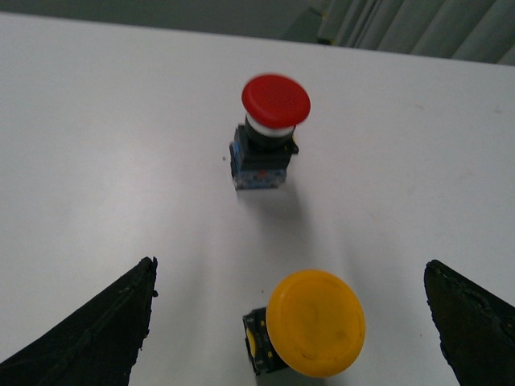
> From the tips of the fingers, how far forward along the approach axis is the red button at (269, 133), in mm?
Close to 92 millimetres.
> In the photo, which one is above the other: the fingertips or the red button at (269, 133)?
In the photo, the red button at (269, 133) is above the fingertips.
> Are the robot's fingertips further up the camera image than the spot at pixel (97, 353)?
Yes.
